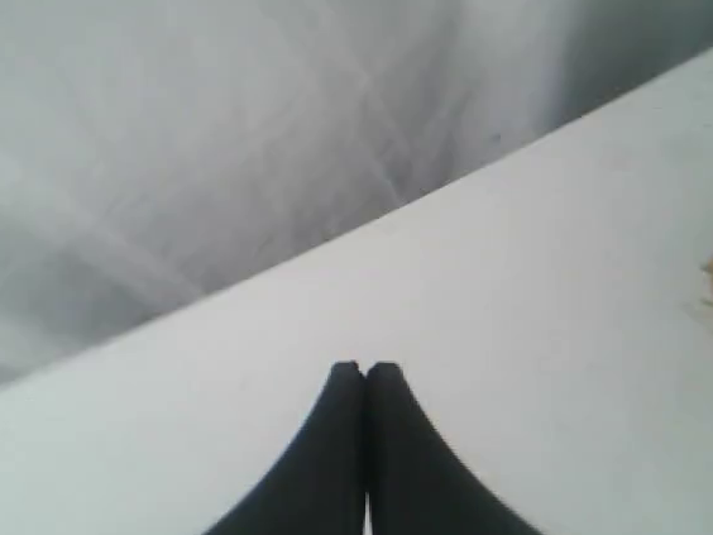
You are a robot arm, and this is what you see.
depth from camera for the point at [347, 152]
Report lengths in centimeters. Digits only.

68.7

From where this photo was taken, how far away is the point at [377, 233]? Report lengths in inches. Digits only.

24.0

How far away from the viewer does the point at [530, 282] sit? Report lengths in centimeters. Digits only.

52.9

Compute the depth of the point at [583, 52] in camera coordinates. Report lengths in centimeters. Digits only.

64.9

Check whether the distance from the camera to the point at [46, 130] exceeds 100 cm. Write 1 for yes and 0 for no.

0

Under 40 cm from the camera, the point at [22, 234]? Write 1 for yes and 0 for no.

0

